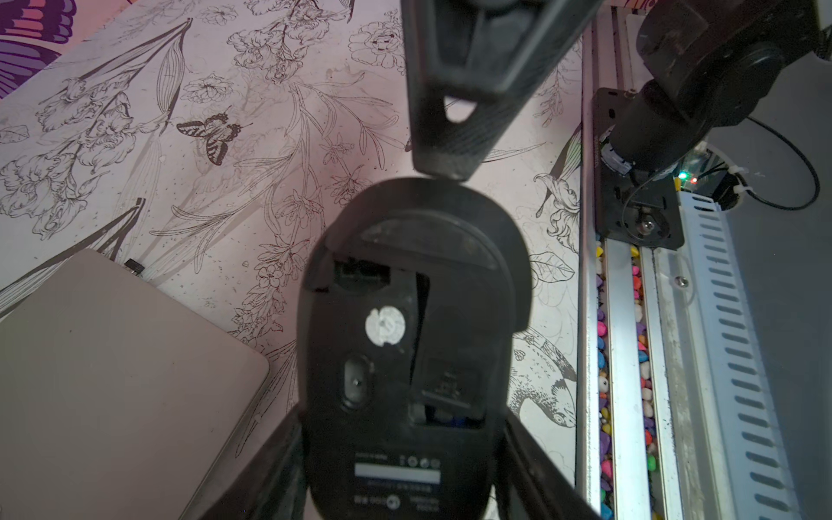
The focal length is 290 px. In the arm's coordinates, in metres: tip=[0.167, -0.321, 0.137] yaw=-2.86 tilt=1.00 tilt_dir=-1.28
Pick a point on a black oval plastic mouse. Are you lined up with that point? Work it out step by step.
Black oval plastic mouse: at (410, 342)
Where the gripper would land, going straight down: (403, 420)
Gap right in the image ≈ 0.002 m
Gap up in the image ≈ 0.014 m
Image right, in the arm's axes = (cos(yaw), sin(yaw)) = (cos(-2.86), sin(-2.86)) = (-0.961, -0.278)
Image up, in the arm's axes = (-sin(yaw), cos(yaw)) = (0.278, -0.961)
Move = gap right × image right + gap up × image up = 0.002 × (-0.961, -0.278) + 0.014 × (0.278, -0.961) = (0.002, -0.014) m
New position = tip + move = (0.167, -0.321) + (0.002, -0.014) = (0.169, -0.335) m
Distance to move = √(0.002² + (-0.014)²) = 0.014 m
Lined up (within 0.02 m)? 0.014 < 0.02, so yes
